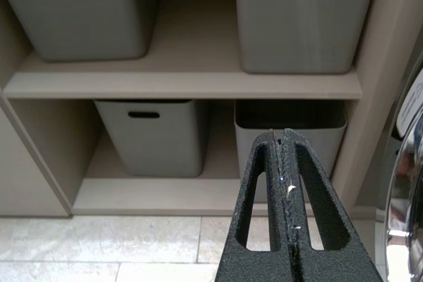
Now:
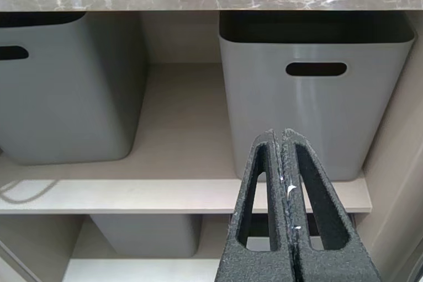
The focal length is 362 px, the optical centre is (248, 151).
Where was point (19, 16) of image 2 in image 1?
out of view
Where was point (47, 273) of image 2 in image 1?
[64, 181]
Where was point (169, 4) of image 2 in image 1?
out of view
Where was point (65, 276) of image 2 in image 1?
[81, 189]
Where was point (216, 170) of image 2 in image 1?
[223, 67]
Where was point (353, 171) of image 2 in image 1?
[345, 66]
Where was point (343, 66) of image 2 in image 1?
out of view
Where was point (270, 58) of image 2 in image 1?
out of view
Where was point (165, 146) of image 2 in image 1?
[177, 51]
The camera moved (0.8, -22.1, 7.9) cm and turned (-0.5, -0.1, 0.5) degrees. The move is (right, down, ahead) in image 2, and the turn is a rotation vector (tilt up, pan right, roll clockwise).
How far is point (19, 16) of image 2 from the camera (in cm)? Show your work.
Match in image 1: out of view, so can't triangulate
Estimated depth ≈ 50.1 cm
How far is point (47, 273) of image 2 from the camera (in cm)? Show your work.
Match in image 1: (64, 181)
Lens distortion: small
With the camera's turn undone = (64, 181) rotated by (0.5, 0.1, -0.5) degrees = (65, 179)
Parallax in y = 179 - 273 = -94 px
Pixels from centre = 179 - 151 = 28 px
Depth = (focal length × move down - pixels from centre × move ahead) / parallax = (362 × (-22.1) - 28 × 7.9) / (-94) = (-8000.2 - 221.2) / (-94) = -8221.4 / (-94) = 87.5 cm
